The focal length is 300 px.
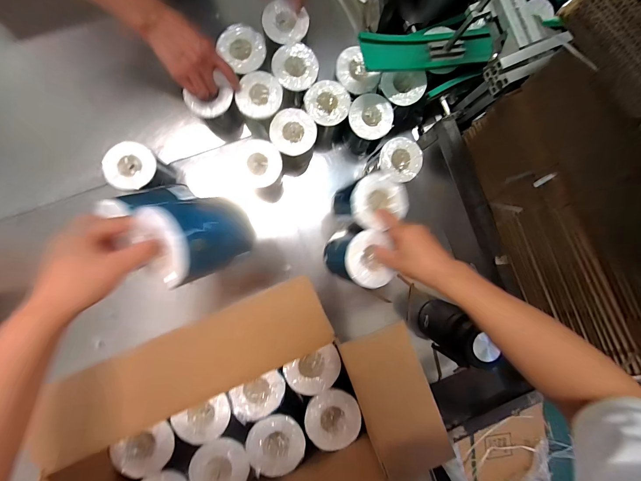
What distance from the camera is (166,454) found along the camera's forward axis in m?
0.470

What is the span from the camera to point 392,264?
1.487 feet

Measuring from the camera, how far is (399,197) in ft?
1.602

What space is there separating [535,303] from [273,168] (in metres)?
0.574

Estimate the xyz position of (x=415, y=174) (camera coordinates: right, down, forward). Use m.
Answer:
(0.195, -0.136, 0.614)

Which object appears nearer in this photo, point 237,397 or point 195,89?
point 237,397

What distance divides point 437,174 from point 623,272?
1.273ft

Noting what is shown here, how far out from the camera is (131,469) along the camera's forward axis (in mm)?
459

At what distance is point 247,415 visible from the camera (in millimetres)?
486

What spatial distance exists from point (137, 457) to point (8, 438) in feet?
0.890

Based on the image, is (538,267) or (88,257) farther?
(538,267)

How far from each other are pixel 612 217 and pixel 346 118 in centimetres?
46.2

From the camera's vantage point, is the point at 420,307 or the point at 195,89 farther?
the point at 420,307

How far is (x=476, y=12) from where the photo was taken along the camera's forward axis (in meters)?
0.467

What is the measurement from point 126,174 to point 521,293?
80.7 cm

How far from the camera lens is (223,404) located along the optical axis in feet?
1.587

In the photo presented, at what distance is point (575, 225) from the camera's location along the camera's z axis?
0.463m

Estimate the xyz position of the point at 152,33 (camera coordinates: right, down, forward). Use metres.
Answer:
(-0.268, -0.331, 0.478)

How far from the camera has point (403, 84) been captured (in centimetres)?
60.0

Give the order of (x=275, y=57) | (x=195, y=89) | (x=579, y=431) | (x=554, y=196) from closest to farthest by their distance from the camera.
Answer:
(x=579, y=431) → (x=554, y=196) → (x=195, y=89) → (x=275, y=57)

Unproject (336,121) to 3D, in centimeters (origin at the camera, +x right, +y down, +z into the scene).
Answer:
(3.3, -24.3, 61.3)

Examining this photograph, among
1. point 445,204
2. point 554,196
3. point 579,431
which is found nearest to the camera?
point 579,431

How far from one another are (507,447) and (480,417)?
1.320m
